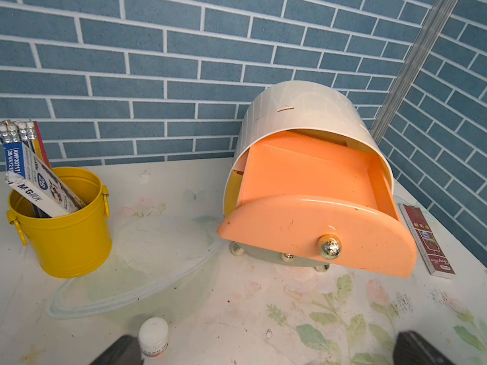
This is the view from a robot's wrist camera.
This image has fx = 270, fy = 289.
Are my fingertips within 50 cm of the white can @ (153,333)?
yes
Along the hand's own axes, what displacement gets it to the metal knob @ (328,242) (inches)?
2.3 in to the right; 2.9 in down; 5.7 in forward
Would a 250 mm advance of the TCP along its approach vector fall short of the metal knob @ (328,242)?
no
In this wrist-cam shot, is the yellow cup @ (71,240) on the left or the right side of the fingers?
left
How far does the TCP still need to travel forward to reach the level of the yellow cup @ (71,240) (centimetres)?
21.5 cm
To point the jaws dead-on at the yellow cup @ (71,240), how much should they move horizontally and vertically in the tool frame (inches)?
9.9 in to the left; 4.9 in down
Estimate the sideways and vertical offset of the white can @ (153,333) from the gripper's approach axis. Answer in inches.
5.5 in to the left; 8.3 in down
